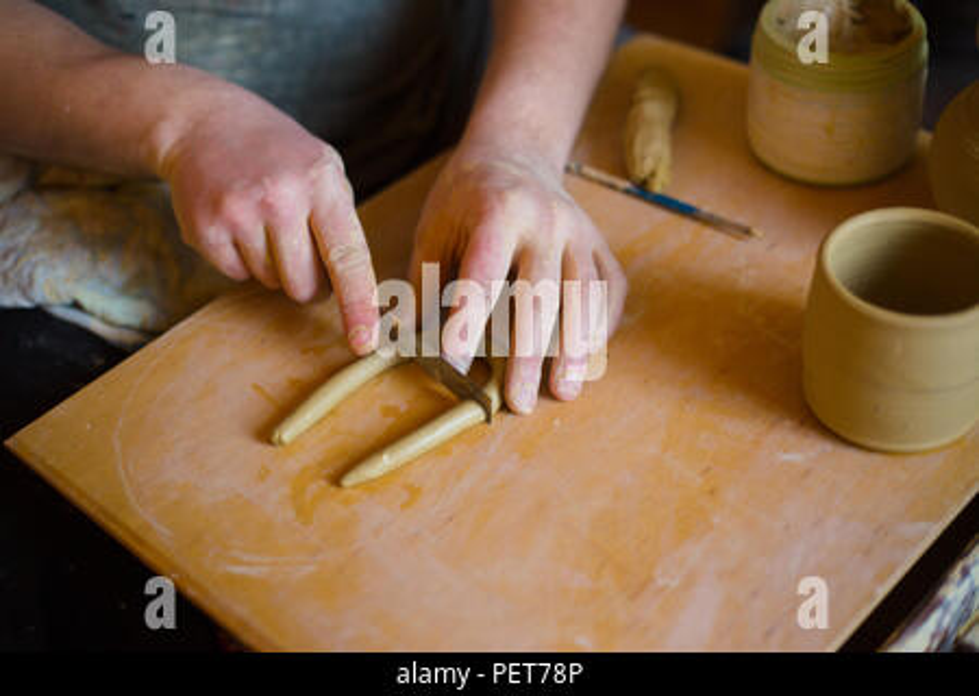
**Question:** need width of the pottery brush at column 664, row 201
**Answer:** About 7 mm.

